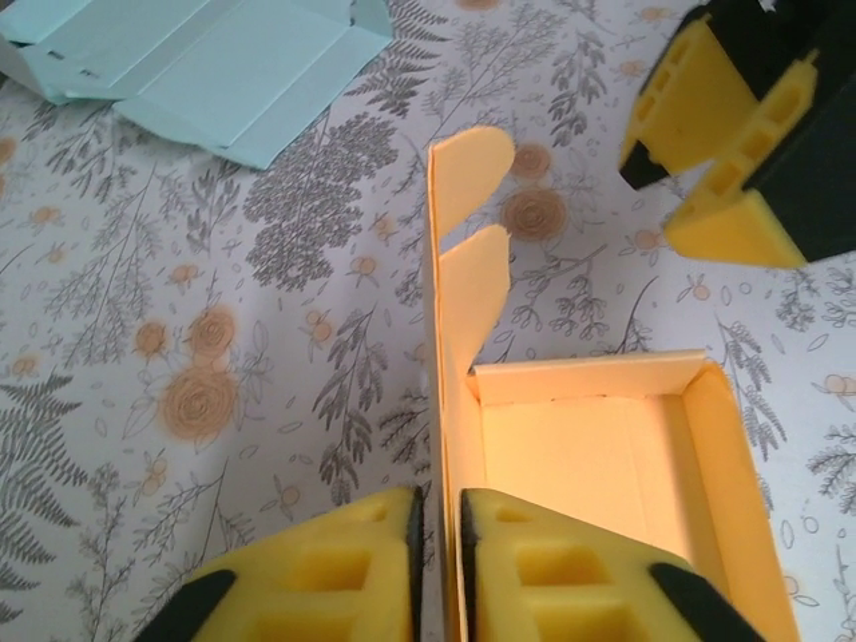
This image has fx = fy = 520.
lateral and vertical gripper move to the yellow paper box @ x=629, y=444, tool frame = Right by 0.09 m, then down by 0.09 m.
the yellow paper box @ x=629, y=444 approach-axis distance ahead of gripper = 0.12 m.
